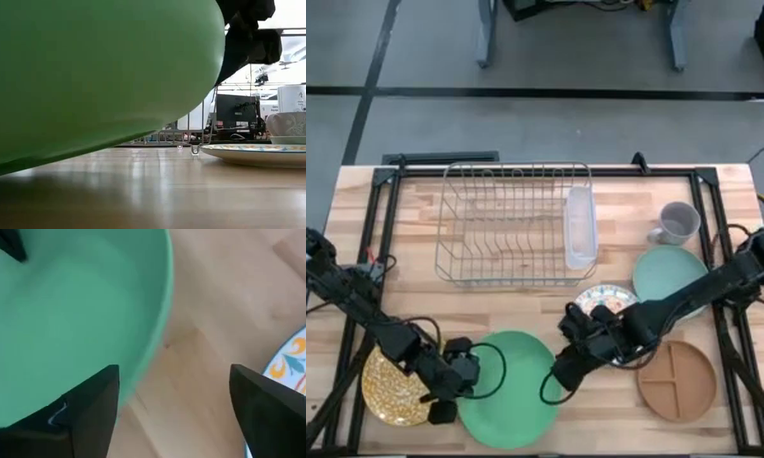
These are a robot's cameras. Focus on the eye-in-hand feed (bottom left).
Which side of the fingers is the green plate @ (44, 311) on, and how far over? I need it in centimetres. Digits only. Positive means right.
=> -12.7
How far should the end effector advance along its axis to be level with the green plate @ (44, 311)? I need it in centimetres. Digits only.
=> 15.3
